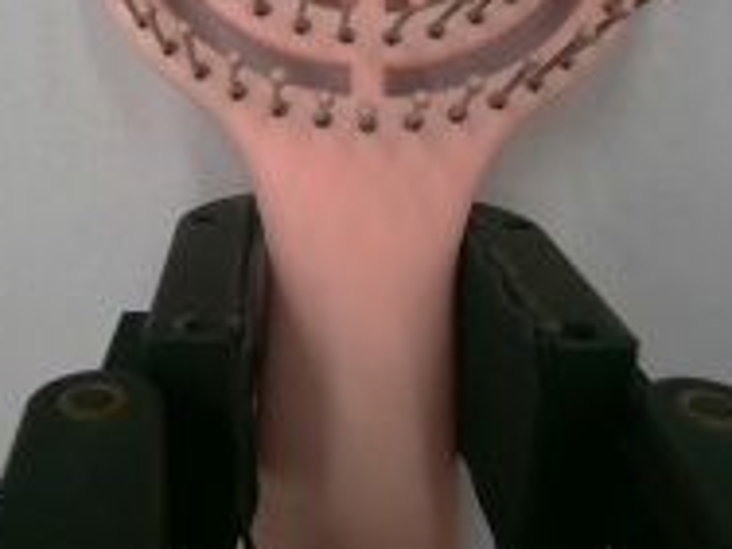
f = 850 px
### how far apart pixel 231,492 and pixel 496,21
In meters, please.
around 0.051 m

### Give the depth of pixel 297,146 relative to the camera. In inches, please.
around 3.3 in

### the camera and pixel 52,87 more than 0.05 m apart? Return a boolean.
true

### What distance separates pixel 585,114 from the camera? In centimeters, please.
around 11.5 cm

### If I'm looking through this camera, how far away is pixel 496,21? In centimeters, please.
around 8.3 cm

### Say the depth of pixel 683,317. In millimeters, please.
around 118 mm

